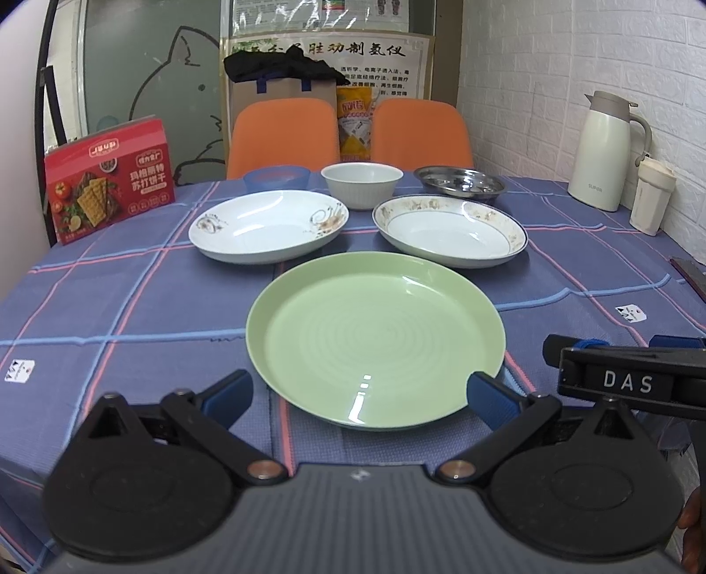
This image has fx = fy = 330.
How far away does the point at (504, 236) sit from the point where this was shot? 14.0 inches.
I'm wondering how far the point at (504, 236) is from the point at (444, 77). 51.5 inches.
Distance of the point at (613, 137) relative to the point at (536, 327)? 21.4 inches.
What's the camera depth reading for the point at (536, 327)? 9.6 inches.
